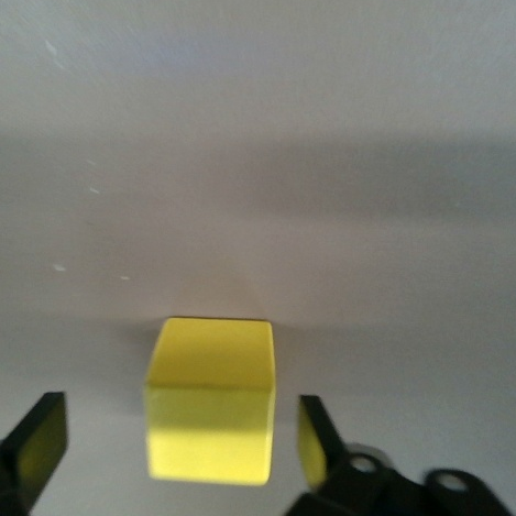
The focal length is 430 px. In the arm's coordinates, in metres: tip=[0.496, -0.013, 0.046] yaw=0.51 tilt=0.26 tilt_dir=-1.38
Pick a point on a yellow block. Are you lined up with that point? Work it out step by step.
Yellow block: pixel (209, 386)
Spot straight below the gripper: (185, 408)
Offset right in the picture: about 0.009 m
Offset up in the picture: about 0.014 m
Picture right, in the arm's axes = (cos(yaw), sin(yaw)) = (cos(0.51), sin(0.51)) = (0.873, 0.488)
Picture up, in the arm's axes = (-sin(yaw), cos(yaw)) = (-0.488, 0.873)
Move = offset right * picture right + offset up * picture up = 0.009 * (0.873, 0.488) + 0.014 * (-0.488, 0.873) = (0.001, 0.017) m
Goal = tip + move = (0.496, -0.013) + (0.001, 0.017) = (0.497, 0.004) m
Distance to move = sqrt(0.001^2 + 0.017^2) = 0.017 m
Lined up (within 0.02 m)? 0.017 < 0.02, so yes
